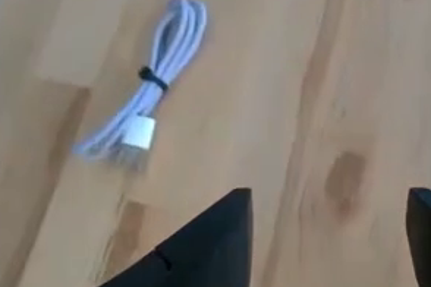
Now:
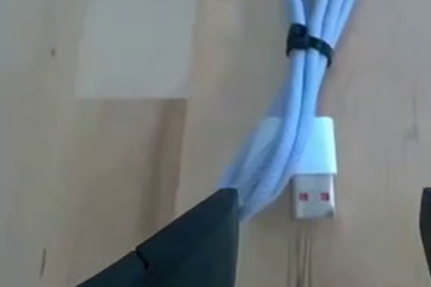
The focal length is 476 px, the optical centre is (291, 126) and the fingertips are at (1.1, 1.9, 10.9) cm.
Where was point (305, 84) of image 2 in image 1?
[141, 100]
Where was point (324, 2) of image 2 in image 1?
[168, 58]
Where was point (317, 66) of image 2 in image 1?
[152, 92]
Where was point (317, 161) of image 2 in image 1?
[137, 140]
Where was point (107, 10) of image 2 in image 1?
[64, 28]
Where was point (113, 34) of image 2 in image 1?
[63, 43]
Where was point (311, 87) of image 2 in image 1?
[145, 102]
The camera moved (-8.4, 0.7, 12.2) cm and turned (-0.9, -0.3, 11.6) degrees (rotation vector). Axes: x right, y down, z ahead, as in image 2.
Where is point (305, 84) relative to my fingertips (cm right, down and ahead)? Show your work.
Same point in image 1: (141, 100)
Lens distortion: small
Corrected for the turn = (141, 100) rotated by (0.9, 0.3, -11.6) degrees = (141, 123)
Parallax in x = 141 − 305 = -164 px
Pixels from centre = 141 − 291 = -150 px
Depth = (focal length × move right − pixels from centre × move ahead) / parallax = (476 × (-8.4) − (-150) × 12.2) / (-164) = (-3998.4 − (-1830)) / (-164) = -2168.4 / (-164) = 13.2 cm
Right of the camera = (x − centre x) × depth / focal length = (305 − 291) × 13.2 / 476 = 0.4 cm
Down from the camera = (y − centre y) × depth / focal length = (84 − 126) × 13.2 / 476 = -1.2 cm
Offset = (right, down, depth) − fingertips = (0.4, -1.2, 13.2) − (1.1, 1.9, 10.9) = (-0.7, -3.1, 2.3) cm
Between the fingers? no
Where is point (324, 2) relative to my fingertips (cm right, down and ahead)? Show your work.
Same point in image 1: (168, 58)
Lens distortion: small
Corrected for the turn = (168, 58) rotated by (0.9, 0.3, -11.6) degrees = (158, 76)
Parallax in x = 158 − 324 = -166 px
Pixels from centre = 158 − 291 = -133 px
Depth = (focal length × move right − pixels from centre × move ahead) / parallax = (476 × (-8.4) − (-133) × 12.2) / (-166) = (-3998.4 − (-1622.6)) / (-166) = -2375.8 / (-166) = 14.3 cm
Right of the camera = (x − centre x) × depth / focal length = (324 − 291) × 14.3 / 476 = 1.0 cm
Down from the camera = (y − centre y) × depth / focal length = (2 − 126) × 14.3 / 476 = -3.7 cm
Offset = (right, down, depth) − fingertips = (1.0, -3.7, 14.3) − (1.1, 1.9, 10.9) = (-0.1, -5.6, 3.4) cm
Between the fingers? no
